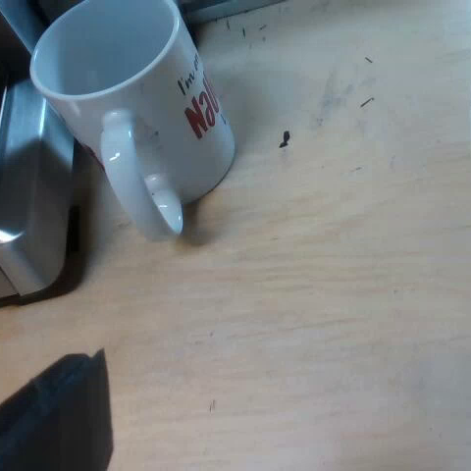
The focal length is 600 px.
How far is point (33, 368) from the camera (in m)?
0.32
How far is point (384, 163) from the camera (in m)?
0.34
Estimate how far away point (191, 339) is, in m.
0.31
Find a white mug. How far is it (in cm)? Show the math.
Pixel: (130, 108)
Edges: (88, 147), (202, 65)
Span in the image = √((202 - 88)² + (147 - 65)²) = 140 px
True span ≈ 7.4 cm
Depth = focal length · true span / span in the image = 600 · 7.4 / 140 = 31.7 cm
